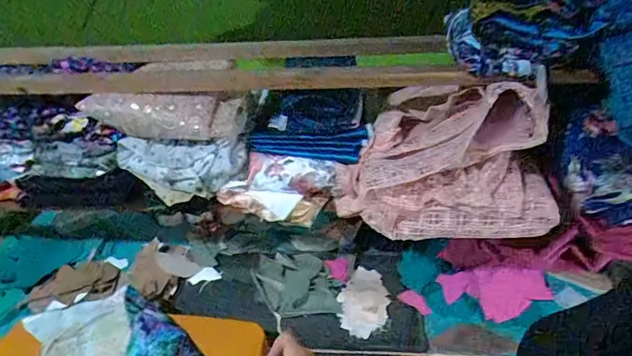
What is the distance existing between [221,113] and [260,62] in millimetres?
122

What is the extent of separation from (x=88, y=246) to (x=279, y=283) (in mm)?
497

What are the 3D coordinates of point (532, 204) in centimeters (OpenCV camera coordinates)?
(31.8, 3.9, 63.9)

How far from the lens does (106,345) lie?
732 millimetres

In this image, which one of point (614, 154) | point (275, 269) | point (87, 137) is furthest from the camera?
point (275, 269)

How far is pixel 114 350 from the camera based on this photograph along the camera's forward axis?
0.725 m

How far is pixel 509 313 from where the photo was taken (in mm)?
836

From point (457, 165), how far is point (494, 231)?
0.379 ft

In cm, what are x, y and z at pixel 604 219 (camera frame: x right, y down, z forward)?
(40.6, 5.9, 61.2)

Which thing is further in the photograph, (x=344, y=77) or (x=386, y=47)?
(x=386, y=47)

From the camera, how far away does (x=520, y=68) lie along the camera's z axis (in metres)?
0.577

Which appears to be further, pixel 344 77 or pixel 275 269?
pixel 275 269

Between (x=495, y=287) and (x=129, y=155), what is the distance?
734mm

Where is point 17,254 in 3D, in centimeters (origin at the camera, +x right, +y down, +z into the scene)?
(-69.5, 17.7, 101.2)

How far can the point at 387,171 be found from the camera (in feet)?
2.166

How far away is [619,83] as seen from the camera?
20.43 inches

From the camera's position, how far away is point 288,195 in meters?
0.739

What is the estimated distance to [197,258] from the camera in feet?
3.286

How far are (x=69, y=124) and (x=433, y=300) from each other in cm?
74.9

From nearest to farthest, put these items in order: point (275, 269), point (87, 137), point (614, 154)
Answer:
point (614, 154), point (87, 137), point (275, 269)

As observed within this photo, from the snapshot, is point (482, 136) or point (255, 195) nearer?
point (482, 136)

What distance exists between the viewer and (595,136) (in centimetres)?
63.8

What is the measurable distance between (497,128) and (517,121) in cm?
3.1
